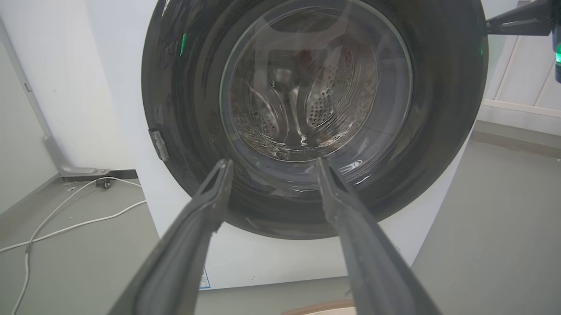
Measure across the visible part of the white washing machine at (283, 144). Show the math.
Real size ≈ 54.7 cm
Edges: (129, 144), (465, 144)
Apparent size = 465 - 129 = 336 px
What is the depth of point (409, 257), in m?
0.56
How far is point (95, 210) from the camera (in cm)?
84.9
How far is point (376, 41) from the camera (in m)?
0.32
